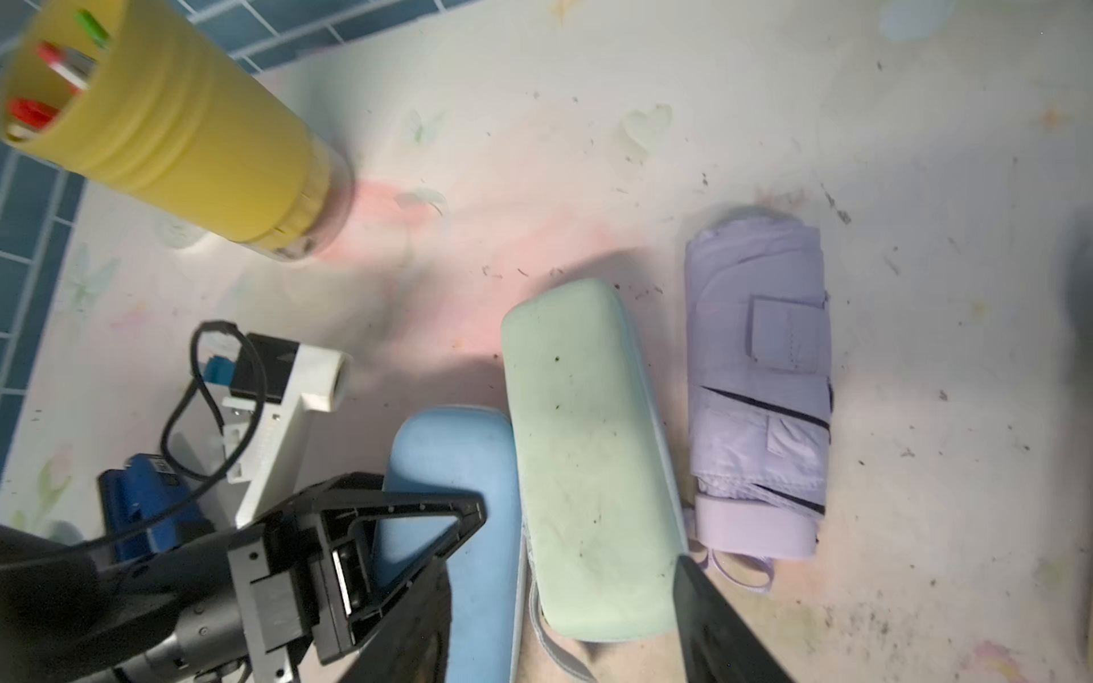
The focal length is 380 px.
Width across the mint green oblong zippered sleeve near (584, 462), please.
7.8 cm

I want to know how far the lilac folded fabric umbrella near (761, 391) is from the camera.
18.7 cm

